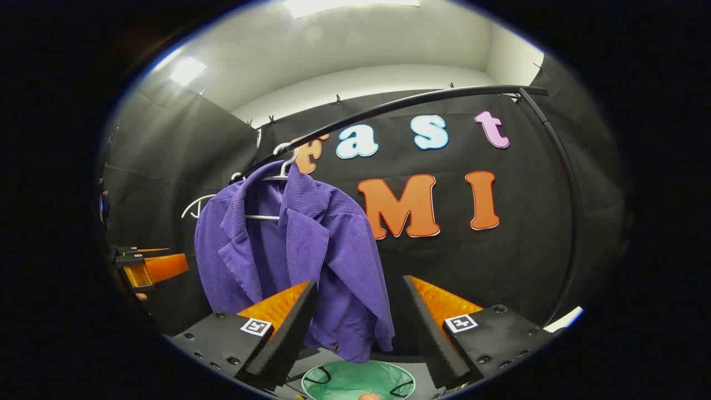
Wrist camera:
Question: Depth estimate for the spot at 360,276, please. Answer in metres.
Answer: I'd estimate 0.327 meters.

Question: How far does the camera sit from the spot at 311,118, in metres?
Answer: It's 1.074 meters away.

Question: Can you see whether the spot at 503,190 or the spot at 294,120 is farther from the camera?
Answer: the spot at 294,120

Question: Given 0.6 meters, is the spot at 429,131 nearer the camera than that?
Answer: nope

Question: I want to know how far the spot at 311,118 is from the spot at 362,274. Answer in metres.
Answer: Somewhere around 1.169 meters.

Question: Taking 0.2 meters as the threshold, is the spot at 362,274 beyond it from the camera?
Answer: yep

Question: Can you estimate how far the spot at 503,190 is from the spot at 294,120, in metres?
Answer: About 1.379 meters.

